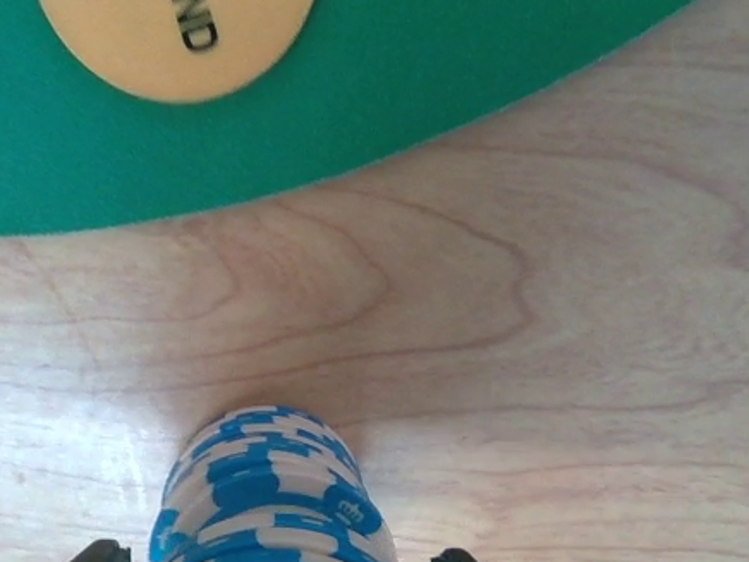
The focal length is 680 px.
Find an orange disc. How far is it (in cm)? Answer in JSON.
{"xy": [177, 19], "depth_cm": 11.3}
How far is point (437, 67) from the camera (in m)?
0.118
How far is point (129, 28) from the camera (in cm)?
11.4
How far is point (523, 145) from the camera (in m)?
0.123
